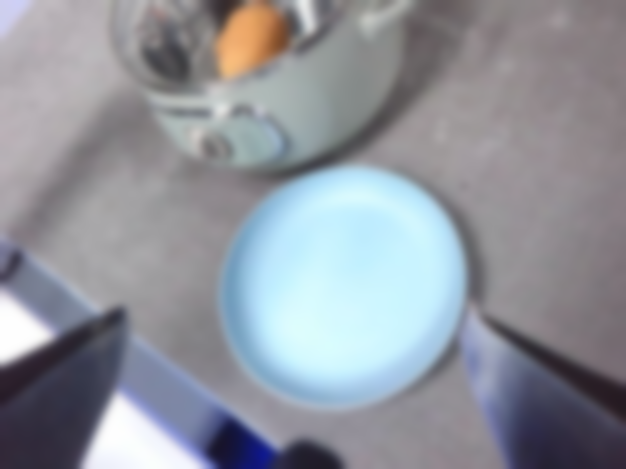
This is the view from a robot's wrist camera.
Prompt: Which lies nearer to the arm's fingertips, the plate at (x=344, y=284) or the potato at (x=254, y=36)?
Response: The plate.

